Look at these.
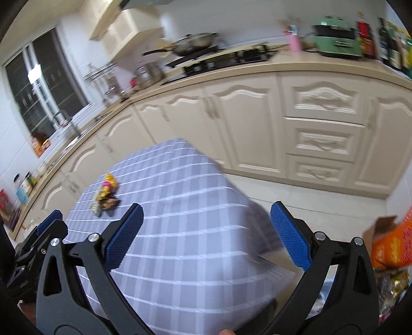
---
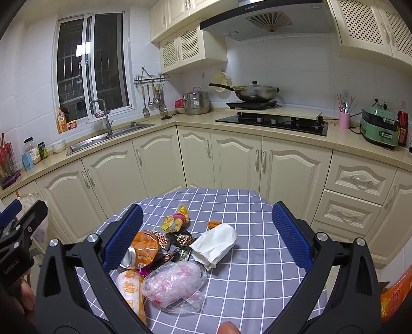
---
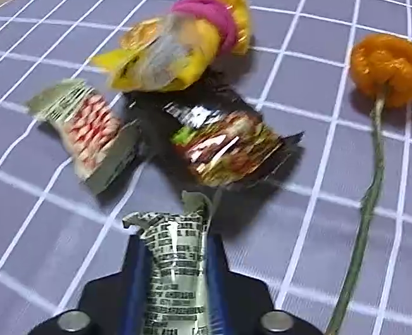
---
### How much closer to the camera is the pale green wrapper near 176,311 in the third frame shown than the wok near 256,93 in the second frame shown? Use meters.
0.881 m.

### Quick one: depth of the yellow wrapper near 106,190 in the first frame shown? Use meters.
0.342 m.

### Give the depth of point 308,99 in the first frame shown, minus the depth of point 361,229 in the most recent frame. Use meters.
0.406 m.

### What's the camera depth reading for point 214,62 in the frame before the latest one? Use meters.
1.336 m.

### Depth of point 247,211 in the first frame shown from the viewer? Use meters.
0.228 m.

